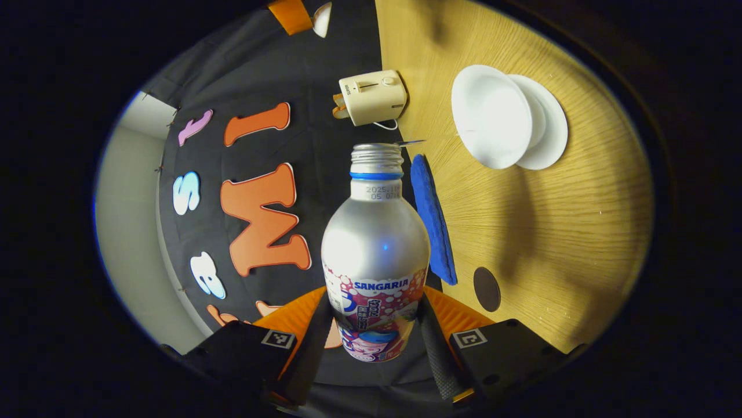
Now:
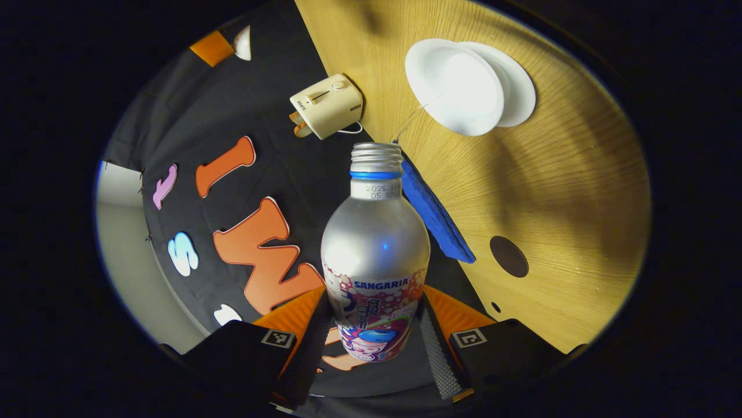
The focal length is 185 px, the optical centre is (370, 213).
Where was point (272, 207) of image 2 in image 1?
[287, 173]
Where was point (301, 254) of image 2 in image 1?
[298, 225]
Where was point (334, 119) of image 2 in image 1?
[373, 111]
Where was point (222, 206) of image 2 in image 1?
[241, 159]
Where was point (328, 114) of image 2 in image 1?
[370, 105]
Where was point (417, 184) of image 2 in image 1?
[428, 196]
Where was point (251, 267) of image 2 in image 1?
[247, 223]
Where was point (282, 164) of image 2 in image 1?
[311, 138]
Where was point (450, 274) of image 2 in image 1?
hidden
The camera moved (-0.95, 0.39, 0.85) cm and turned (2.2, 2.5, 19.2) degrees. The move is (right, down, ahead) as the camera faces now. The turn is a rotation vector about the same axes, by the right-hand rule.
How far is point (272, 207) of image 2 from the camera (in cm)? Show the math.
Match in image 1: (287, 173)
Lens distortion: too large to triangulate
Depth by eye ≈ 50.4 cm
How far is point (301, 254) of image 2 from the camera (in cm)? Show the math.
Match in image 1: (298, 225)
Lens distortion: too large to triangulate
Depth by eye ≈ 48.5 cm
